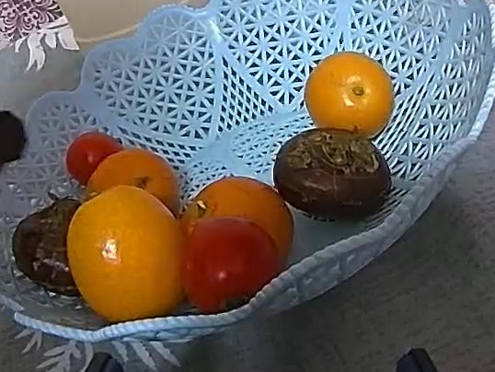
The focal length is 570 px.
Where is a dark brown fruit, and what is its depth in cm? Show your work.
Pixel: (328, 171)
Opposite edges: (273, 174), (389, 174)
Span in pixels = 389 − 273 = 116 px
Actual span ≈ 4.0 cm
Depth = focal length × actual span / span in pixels = 570 × 4.0 / 116 = 19.7 cm
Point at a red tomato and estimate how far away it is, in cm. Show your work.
Pixel: (231, 254)
Opposite edges: (182, 264), (281, 264)
Span in pixels = 281 − 182 = 99 px
Actual span ≈ 2.8 cm
Depth = focal length × actual span / span in pixels = 570 × 2.8 / 99 = 16.1 cm
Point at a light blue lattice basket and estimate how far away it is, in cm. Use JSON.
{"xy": [201, 88], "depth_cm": 29.0}
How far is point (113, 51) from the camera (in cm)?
28.4
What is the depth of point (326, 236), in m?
0.202
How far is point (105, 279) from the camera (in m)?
0.161
